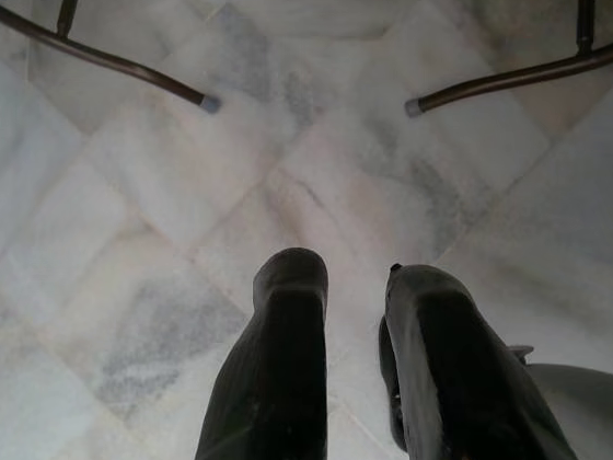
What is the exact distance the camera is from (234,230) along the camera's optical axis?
0.685 m

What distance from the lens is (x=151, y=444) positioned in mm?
658

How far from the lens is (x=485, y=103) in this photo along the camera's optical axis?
0.663 m

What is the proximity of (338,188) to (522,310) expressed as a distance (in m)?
0.317

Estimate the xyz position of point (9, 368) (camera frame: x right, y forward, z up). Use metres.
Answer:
(-0.465, 0.702, -0.217)

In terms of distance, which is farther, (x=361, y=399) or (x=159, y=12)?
(x=159, y=12)

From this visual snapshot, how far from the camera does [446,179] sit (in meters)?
0.658

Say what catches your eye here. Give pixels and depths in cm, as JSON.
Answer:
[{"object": "pale tiled floor", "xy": [160, 185], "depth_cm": 70.9}]

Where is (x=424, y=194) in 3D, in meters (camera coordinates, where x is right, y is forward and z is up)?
(0.175, 0.660, 0.053)

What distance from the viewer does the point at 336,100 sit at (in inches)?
27.37

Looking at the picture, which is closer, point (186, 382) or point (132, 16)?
point (186, 382)

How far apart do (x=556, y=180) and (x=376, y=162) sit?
263 millimetres

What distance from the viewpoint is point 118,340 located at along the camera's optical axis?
685 mm

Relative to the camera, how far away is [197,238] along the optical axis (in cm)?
69.0

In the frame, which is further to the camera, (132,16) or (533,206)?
(132,16)

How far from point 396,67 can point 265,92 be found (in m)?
0.211

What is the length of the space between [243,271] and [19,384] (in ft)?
1.292

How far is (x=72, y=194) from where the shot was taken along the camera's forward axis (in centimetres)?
72.8
